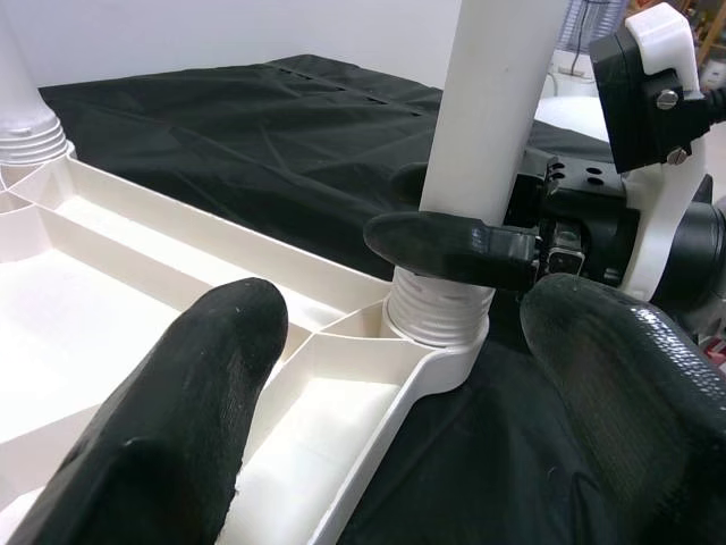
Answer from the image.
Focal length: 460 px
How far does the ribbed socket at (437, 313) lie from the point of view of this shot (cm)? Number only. 21.6
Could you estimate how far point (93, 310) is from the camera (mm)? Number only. 246
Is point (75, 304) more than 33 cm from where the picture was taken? no
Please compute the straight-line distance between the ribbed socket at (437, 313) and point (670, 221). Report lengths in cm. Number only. 10.0
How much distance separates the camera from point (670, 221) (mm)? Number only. 160
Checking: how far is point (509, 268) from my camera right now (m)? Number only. 0.170
